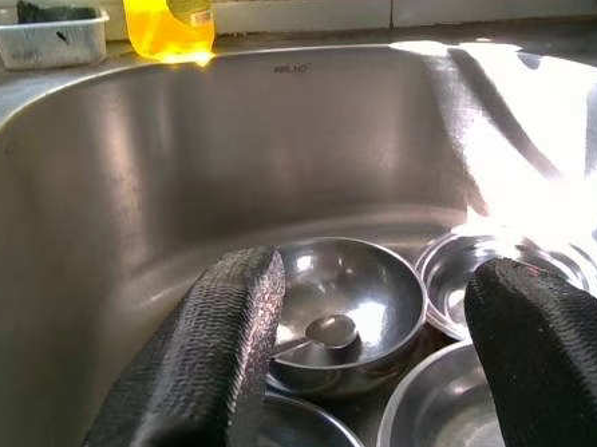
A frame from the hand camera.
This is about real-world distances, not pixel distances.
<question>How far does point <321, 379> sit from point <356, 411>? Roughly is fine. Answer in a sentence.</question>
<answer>The actual distance between point <356, 411> and point <321, 379> is close to 0.03 m.</answer>
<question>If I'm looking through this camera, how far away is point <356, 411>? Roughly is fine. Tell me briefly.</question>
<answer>The camera sees point <356, 411> at a depth of 0.36 m.</answer>
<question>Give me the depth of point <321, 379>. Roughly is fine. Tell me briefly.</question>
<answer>Measured from the camera, point <321, 379> is 0.36 m away.</answer>
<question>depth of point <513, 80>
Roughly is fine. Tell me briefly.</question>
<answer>By my estimate, point <513, 80> is 0.48 m from the camera.</answer>
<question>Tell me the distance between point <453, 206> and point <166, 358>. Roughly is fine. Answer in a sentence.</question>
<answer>A string stretched from point <453, 206> to point <166, 358> would measure 0.52 m.</answer>
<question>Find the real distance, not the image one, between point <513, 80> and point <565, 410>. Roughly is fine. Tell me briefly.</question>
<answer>Going straight from point <513, 80> to point <565, 410> covers 0.47 m.</answer>
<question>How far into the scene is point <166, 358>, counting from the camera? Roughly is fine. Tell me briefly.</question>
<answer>Point <166, 358> lies at roughly 0.06 m from the camera.</answer>
